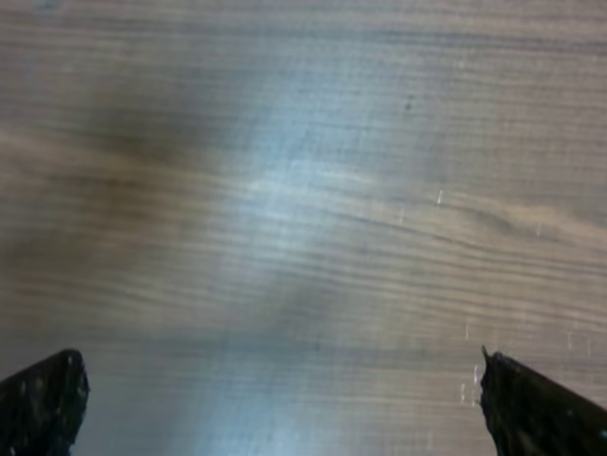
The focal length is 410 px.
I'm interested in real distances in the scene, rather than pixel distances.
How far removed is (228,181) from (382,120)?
2.72 inches

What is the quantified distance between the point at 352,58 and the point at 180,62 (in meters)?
0.068

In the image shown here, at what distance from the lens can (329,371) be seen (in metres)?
0.180

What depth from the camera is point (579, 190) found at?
20.0cm

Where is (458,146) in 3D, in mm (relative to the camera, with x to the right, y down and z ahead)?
(68, -36, 183)

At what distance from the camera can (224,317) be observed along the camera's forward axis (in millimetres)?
167

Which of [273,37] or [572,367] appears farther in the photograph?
[572,367]

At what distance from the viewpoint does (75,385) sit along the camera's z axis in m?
0.089

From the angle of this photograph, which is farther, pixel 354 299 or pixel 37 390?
pixel 354 299

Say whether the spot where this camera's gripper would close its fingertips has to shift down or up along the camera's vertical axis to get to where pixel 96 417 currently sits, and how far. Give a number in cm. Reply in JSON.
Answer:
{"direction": "down", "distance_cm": 4.1}

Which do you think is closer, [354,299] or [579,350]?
[354,299]

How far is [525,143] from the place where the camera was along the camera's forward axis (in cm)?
19.0

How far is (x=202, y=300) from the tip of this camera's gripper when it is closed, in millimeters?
78

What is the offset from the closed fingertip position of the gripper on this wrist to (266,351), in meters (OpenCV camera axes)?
(-0.012, 0.018, 0.077)

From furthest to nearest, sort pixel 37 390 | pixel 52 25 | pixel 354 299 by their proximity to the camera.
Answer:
pixel 354 299 > pixel 52 25 > pixel 37 390

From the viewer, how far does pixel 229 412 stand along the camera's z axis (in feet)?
0.563

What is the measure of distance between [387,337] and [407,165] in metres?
0.076

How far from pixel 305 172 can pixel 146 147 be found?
62 mm

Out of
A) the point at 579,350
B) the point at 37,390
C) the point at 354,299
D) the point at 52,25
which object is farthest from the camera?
the point at 579,350

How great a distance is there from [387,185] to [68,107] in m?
0.127

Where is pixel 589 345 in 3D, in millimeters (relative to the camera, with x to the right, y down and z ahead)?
(146, 60, 212)

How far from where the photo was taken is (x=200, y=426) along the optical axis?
0.169 meters

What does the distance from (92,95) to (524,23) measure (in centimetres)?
18.3

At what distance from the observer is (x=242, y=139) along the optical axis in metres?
0.161

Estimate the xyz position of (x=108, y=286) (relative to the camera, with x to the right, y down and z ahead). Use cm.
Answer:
(-7.5, 2.3, 15.5)

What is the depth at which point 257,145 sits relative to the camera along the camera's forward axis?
16.2cm

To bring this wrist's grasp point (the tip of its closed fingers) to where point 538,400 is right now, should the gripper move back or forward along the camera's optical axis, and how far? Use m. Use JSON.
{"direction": "back", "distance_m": 0.019}
